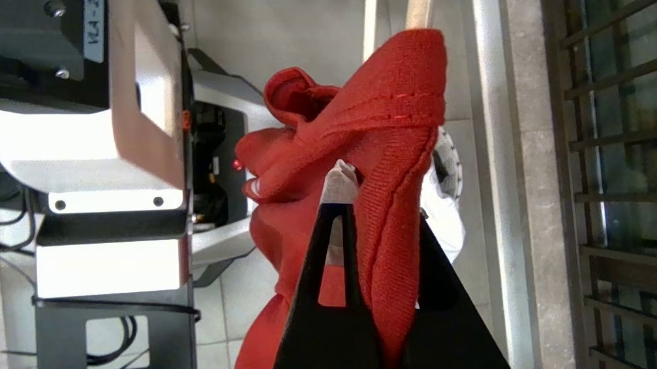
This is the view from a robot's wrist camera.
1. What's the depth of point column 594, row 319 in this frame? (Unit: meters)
About 1.03 m
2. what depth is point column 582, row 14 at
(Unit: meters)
About 1.03 m
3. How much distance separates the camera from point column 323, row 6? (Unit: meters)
About 1.31 m
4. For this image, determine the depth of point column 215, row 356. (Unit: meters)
About 1.22 m
